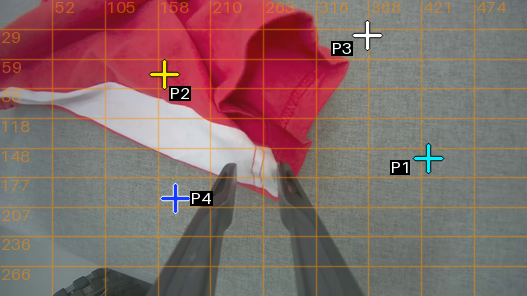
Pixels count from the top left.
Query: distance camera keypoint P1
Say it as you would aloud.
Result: eleven centimetres
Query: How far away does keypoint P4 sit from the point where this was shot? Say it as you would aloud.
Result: fourteen centimetres
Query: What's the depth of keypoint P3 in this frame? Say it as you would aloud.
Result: thirteen centimetres
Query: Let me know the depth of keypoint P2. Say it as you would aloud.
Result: twelve centimetres
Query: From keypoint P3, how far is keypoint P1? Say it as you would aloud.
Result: eight centimetres
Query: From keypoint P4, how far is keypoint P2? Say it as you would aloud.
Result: eight centimetres
